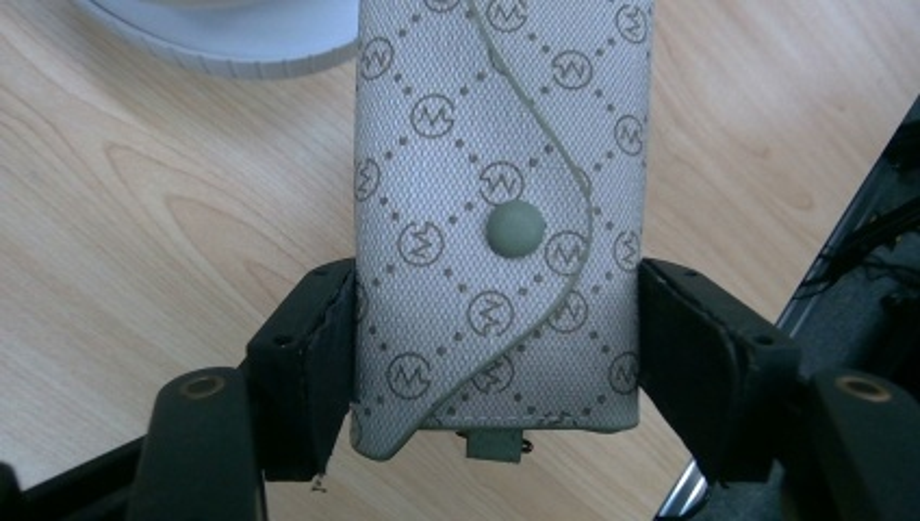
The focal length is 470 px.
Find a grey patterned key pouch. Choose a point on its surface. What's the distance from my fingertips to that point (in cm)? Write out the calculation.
Where the fingertips would meet: at (496, 287), depth: about 11.2 cm
Grey patterned key pouch: at (502, 81), depth: about 8.6 cm
Forward = object depth - fingertip depth = 8.6 - 11.2 = -2.6 cm
Right of the fingertips: about -0.1 cm
Down from the fingertips: about -3.9 cm
Straight-line distance = sqrt(forward^2 + right^2 + down^2) = sqrt((-2.6)^2 + (-0.1)^2 + (-3.9)^2) = 4.7 cm
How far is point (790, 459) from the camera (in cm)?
6.5
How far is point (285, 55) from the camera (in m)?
0.18
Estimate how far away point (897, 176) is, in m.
1.04
